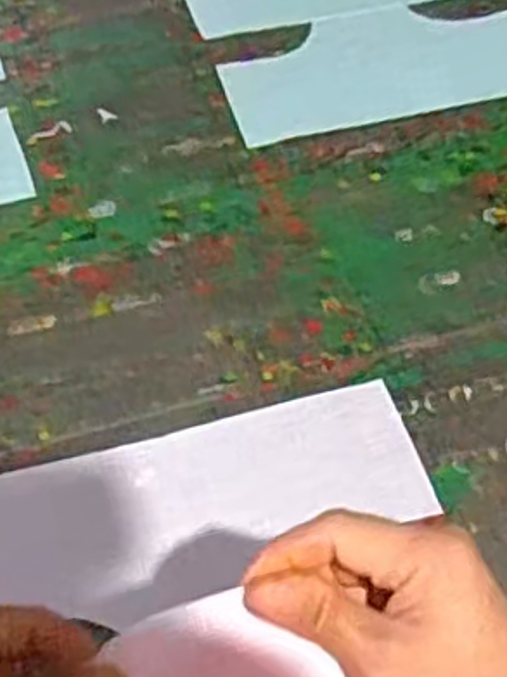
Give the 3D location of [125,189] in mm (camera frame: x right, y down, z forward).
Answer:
(-104, -120, 836)

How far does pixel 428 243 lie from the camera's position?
31.35 inches

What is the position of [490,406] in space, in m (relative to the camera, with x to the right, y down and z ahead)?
(0.165, 0.047, 0.701)

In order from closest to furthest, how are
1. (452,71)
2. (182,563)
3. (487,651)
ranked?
(487,651), (182,563), (452,71)

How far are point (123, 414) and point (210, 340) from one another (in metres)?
0.086

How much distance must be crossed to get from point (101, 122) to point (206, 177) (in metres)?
0.116

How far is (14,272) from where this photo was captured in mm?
783

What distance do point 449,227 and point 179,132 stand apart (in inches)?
9.70

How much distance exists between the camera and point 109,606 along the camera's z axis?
60.6 centimetres

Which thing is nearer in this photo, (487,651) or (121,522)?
(487,651)

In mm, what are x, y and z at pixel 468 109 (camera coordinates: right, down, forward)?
(188, -200, 903)

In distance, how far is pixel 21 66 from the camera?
0.944 meters

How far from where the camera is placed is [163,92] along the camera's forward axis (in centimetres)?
91.6

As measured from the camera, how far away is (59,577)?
0.612 m

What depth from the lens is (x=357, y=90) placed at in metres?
0.928

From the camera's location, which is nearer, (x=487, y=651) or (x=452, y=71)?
(x=487, y=651)

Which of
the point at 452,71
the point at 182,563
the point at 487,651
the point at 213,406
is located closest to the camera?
the point at 487,651

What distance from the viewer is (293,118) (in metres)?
0.902

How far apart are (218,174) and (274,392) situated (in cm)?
22.1

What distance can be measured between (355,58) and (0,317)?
1.385 feet

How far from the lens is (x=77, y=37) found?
97.2cm

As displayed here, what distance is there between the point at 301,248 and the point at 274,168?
9.2 centimetres

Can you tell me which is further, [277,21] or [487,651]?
[277,21]
